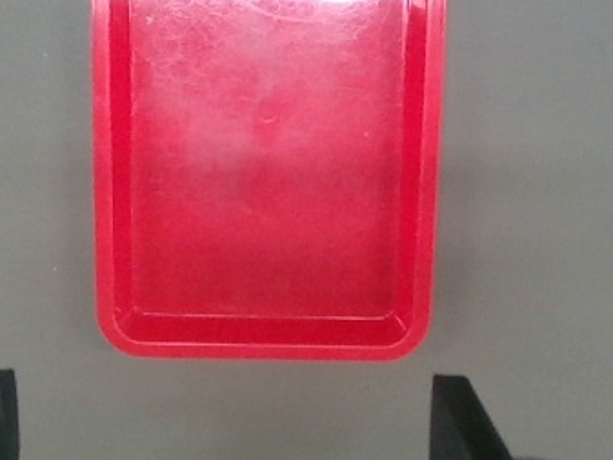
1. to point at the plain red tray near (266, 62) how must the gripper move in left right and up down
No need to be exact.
1 cm right, 7 cm up
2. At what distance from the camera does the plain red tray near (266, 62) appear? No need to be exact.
56 cm
